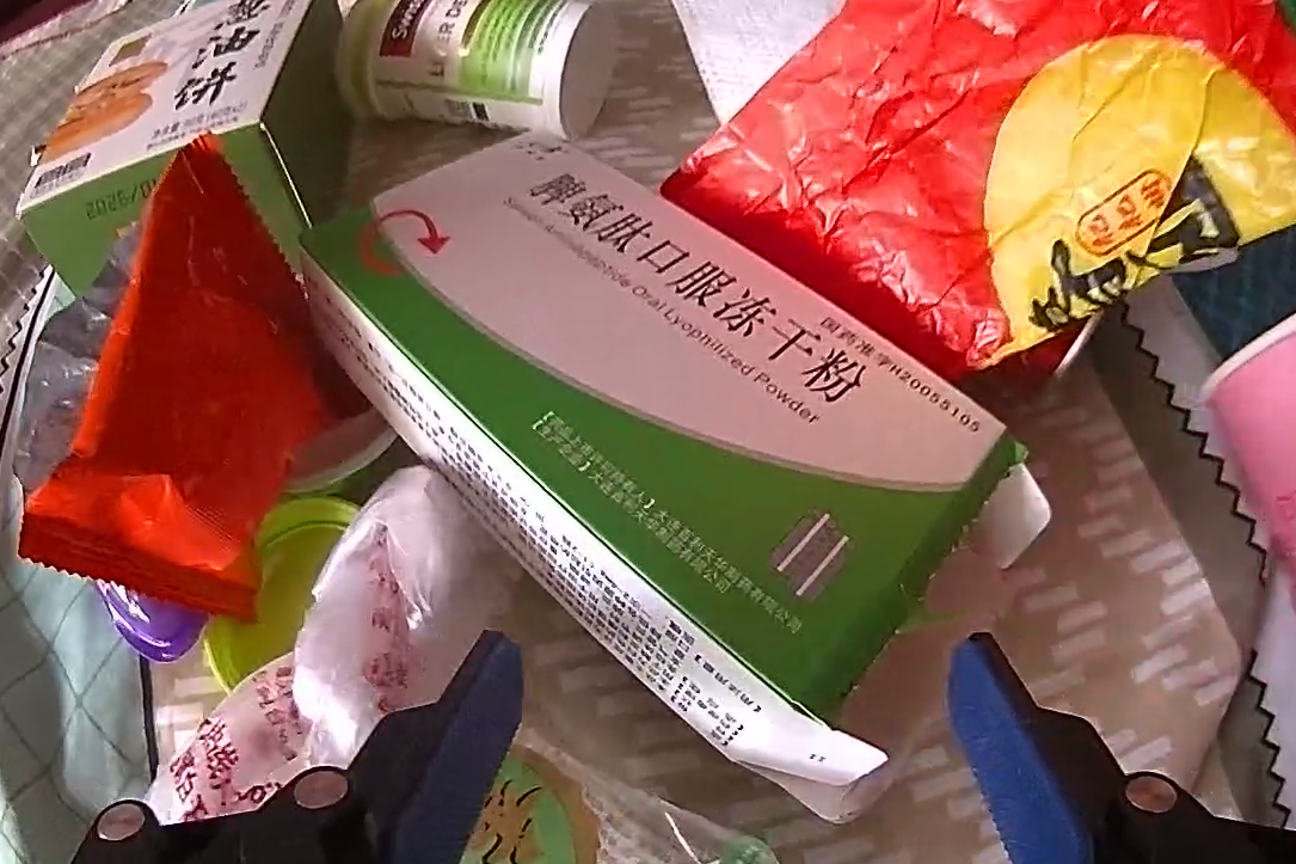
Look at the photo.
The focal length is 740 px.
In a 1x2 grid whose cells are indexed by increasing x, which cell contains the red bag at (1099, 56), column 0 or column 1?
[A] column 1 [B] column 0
[A]
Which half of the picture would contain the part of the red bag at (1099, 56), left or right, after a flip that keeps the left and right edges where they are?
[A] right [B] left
[A]
